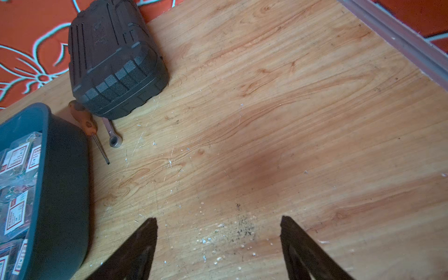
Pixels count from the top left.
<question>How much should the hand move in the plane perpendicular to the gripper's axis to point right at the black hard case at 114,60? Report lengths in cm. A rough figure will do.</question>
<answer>left by 15 cm; up by 8 cm</answer>
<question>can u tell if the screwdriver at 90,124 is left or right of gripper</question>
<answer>left</answer>
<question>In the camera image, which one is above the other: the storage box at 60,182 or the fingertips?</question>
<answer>the storage box at 60,182</answer>
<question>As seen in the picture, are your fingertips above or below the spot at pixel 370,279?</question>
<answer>above</answer>
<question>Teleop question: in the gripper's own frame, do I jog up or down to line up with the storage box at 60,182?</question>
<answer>down</answer>
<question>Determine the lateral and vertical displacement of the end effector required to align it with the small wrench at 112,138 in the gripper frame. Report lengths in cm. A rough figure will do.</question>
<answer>left by 18 cm; down by 3 cm</answer>
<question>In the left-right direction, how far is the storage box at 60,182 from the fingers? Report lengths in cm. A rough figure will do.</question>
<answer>left by 20 cm</answer>
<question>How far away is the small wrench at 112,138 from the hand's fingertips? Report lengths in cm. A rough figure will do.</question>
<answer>25 cm</answer>
